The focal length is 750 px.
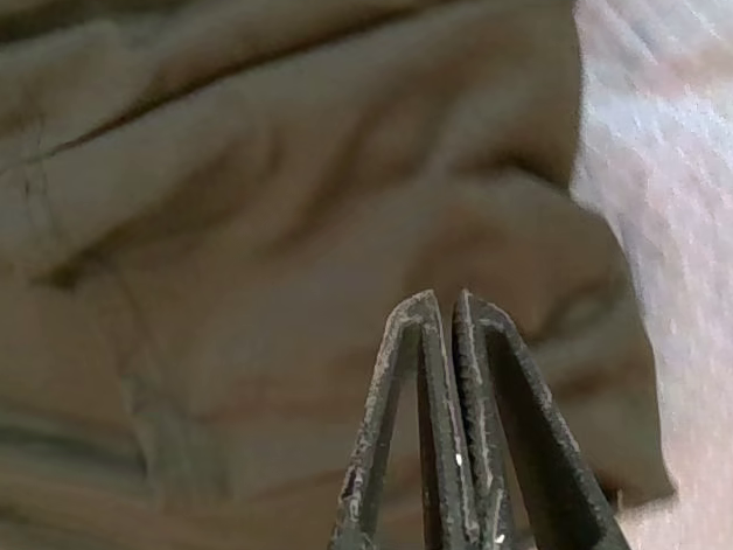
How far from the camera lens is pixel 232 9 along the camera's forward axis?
0.618 ft

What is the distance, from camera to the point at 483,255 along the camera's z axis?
0.627ft

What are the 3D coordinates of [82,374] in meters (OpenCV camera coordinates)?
(-0.098, 0.035, 0.257)

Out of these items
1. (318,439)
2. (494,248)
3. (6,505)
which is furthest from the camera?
(6,505)

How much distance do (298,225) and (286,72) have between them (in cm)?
4.4

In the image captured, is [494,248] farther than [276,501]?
No

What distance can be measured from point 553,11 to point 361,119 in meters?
0.05

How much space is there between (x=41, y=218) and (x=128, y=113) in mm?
39

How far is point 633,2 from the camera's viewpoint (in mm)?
200

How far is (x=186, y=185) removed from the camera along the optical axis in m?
0.21

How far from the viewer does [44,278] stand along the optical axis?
0.732 ft

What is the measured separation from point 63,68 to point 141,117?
2.5 centimetres

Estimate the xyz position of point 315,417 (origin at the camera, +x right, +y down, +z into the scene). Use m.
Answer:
(-0.017, 0.045, 0.234)

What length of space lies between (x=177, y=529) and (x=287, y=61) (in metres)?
0.18

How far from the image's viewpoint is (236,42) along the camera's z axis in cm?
19.0

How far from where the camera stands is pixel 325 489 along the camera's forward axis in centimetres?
25.1

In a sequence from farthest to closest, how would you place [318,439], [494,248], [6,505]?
[6,505] > [318,439] > [494,248]

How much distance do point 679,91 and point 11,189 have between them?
0.609ft

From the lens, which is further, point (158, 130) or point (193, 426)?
point (193, 426)

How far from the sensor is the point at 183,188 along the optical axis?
20.7 centimetres

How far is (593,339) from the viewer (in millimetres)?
196

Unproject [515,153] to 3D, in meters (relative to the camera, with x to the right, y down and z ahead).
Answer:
(0.036, -0.029, 0.185)
